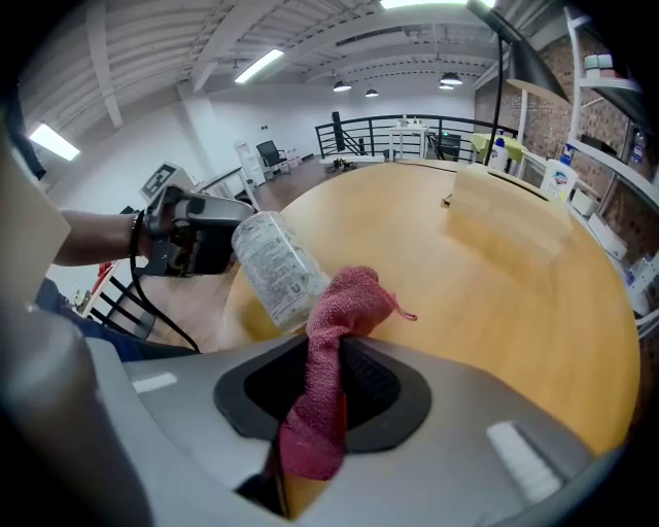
The scene depth at point 340,168 is 3.0 meters.
The camera is separated from point 314,222 by 0.3 meters.
The camera's distance to point 326,355 comes out to 0.1 meters.
Ranking point 272,132 and point 446,148 by depth, the farther comes out as point 272,132.
The estimated depth of point 330,167 from the camera is 3.2 meters.
The estimated distance from point 272,132 to point 326,355 is 4.9 meters.
